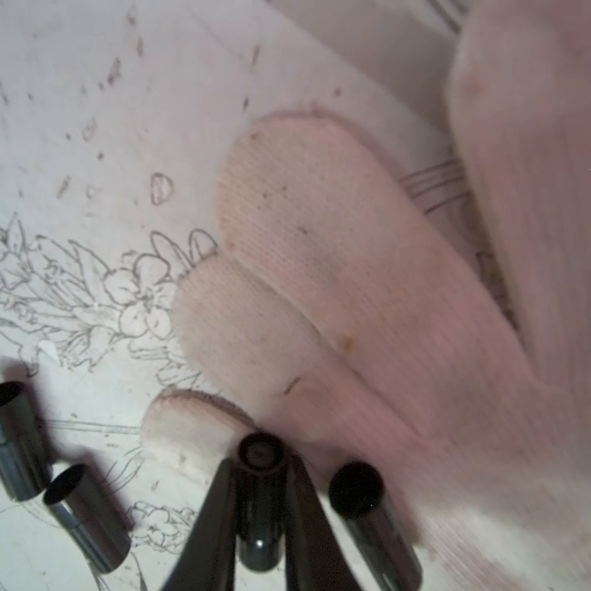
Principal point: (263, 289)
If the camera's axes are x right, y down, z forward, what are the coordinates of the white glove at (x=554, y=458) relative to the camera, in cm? [7.0, 3.8, 7.8]
